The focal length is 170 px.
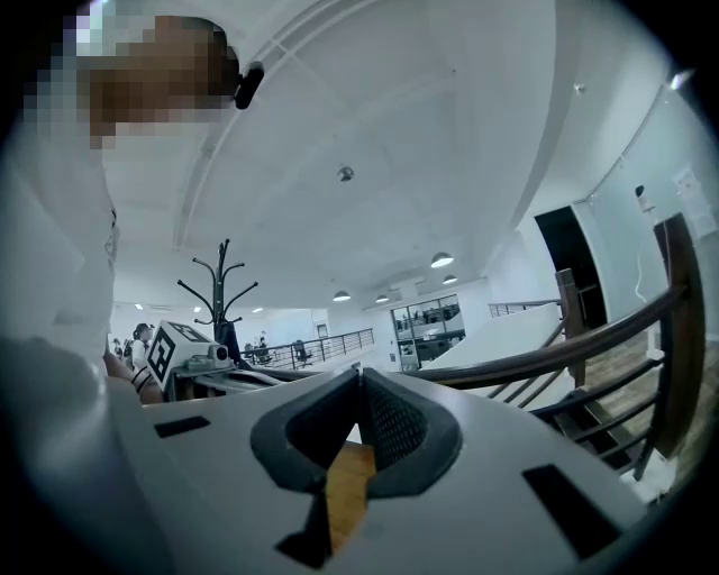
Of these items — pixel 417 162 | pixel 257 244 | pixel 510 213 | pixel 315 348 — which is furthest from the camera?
pixel 315 348

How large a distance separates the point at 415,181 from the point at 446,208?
1205 millimetres

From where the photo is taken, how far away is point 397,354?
6.769 meters

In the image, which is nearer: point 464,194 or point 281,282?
point 464,194

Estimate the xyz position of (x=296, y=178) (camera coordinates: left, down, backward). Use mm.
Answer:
(1045, -1804, -2395)

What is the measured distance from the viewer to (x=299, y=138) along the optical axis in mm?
1795

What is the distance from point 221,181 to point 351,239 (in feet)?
9.946

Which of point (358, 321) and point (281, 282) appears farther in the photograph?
point (358, 321)

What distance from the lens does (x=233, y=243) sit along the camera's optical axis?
3.502 m

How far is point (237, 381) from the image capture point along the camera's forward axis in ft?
0.565

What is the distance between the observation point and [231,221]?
290.6cm

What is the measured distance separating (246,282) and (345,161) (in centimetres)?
378.7

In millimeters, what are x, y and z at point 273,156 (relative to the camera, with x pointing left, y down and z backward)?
(1259, -1920, -1952)

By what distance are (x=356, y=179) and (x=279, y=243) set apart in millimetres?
2460

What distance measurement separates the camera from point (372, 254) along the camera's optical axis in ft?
16.587

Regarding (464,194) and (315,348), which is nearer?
(464,194)

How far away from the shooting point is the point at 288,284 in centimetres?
516.9

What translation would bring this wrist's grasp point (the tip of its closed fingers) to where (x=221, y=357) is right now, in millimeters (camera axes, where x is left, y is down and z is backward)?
(198, 50, -96)

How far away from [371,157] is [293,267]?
391.8cm

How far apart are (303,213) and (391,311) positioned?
553.3 cm

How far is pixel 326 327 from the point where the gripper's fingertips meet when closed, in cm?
657.4

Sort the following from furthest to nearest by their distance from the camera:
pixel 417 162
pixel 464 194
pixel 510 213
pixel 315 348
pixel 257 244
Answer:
1. pixel 315 348
2. pixel 257 244
3. pixel 464 194
4. pixel 417 162
5. pixel 510 213

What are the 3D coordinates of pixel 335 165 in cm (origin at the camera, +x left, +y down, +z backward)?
(38.9, -192.3, -231.0)

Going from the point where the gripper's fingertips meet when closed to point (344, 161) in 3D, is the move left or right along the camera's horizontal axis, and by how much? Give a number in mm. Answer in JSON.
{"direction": "left", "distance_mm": 238}

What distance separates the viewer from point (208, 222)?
8.915ft

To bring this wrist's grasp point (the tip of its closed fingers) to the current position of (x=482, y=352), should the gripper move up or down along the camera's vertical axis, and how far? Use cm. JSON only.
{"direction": "down", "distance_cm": 63.3}

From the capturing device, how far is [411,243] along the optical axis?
15.503ft
